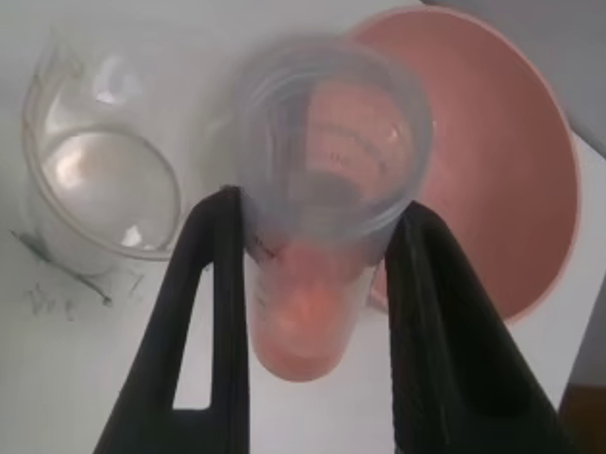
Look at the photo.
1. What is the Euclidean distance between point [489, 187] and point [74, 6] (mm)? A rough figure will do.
231 mm
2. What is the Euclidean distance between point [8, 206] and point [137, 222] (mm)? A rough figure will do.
57 mm
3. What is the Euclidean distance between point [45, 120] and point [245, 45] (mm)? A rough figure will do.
112 mm
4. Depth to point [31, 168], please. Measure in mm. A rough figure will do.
271 mm
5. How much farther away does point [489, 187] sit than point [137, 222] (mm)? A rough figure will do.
53 mm
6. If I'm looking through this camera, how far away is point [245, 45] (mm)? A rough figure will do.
333 mm
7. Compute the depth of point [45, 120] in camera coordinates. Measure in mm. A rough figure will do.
282 mm
